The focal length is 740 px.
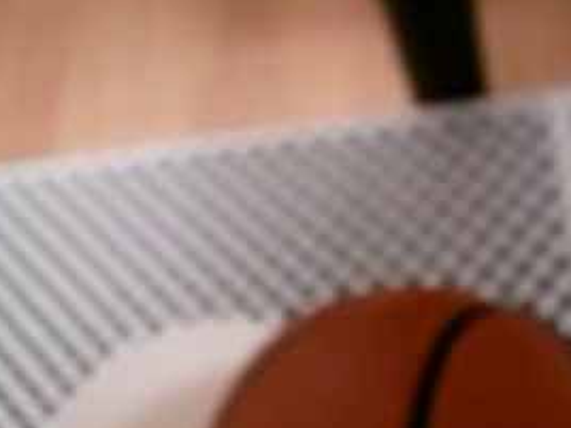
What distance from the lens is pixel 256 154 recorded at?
28.9 cm

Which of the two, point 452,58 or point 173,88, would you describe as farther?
point 173,88

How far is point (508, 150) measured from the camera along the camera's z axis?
260 mm

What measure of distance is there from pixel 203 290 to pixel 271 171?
51mm

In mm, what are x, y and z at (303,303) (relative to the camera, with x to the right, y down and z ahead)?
(6, 31, 262)

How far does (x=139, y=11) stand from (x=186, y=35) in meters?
0.076

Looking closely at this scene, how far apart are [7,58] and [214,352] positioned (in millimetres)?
902

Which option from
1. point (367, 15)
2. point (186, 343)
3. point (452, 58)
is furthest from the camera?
point (367, 15)

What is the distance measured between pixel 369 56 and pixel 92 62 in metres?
0.346

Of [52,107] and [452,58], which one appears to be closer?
[452,58]

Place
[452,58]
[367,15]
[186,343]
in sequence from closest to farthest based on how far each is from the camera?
1. [186,343]
2. [452,58]
3. [367,15]

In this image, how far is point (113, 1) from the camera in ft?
3.121

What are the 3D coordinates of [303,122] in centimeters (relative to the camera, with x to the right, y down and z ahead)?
(2.0, -10.2, 82.6)

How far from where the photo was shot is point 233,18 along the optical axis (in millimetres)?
894

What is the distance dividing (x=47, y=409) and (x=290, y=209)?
10.8 centimetres

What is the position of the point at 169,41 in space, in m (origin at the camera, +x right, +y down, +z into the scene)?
(-0.140, -0.210, 0.910)

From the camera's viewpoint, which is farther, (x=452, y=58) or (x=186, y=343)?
(x=452, y=58)

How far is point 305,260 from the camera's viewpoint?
0.268 metres

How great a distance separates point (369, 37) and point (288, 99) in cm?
11.8

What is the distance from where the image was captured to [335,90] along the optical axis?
827 millimetres

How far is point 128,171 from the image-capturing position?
30.2cm

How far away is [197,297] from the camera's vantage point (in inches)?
10.81

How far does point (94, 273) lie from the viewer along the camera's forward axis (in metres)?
0.290
